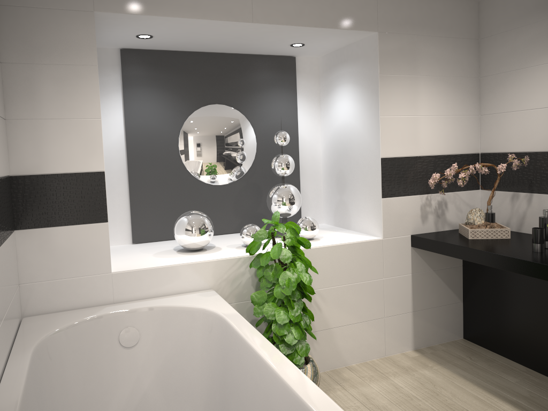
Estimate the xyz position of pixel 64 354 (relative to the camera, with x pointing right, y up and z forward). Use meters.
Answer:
(-1.00, -0.78, 2.26)

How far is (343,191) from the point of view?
3.73m

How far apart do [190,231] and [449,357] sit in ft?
6.54

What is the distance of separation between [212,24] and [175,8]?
0.83 ft

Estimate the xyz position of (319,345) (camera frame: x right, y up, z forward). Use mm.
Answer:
(299, -1027, 3133)

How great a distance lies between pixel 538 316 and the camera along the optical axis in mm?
3000

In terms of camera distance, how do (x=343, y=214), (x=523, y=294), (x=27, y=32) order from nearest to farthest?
(x=27, y=32) < (x=523, y=294) < (x=343, y=214)

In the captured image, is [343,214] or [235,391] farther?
[343,214]

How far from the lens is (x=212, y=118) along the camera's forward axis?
11.7 feet

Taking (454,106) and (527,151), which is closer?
(527,151)

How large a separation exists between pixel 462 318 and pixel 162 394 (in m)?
2.30

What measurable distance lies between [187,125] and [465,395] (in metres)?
2.56

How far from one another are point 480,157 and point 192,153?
2.17 meters

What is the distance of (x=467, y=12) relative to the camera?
346 centimetres

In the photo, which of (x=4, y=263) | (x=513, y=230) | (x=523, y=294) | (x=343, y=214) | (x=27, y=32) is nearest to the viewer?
(x=4, y=263)

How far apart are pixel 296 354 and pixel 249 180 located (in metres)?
1.52

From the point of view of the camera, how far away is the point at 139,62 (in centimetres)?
339

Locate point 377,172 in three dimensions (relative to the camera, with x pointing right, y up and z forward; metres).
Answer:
(0.72, 0.12, 3.29)

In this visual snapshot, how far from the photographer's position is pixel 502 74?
11.0 ft

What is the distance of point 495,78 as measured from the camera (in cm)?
341

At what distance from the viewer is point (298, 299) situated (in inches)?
106

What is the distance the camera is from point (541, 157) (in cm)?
311
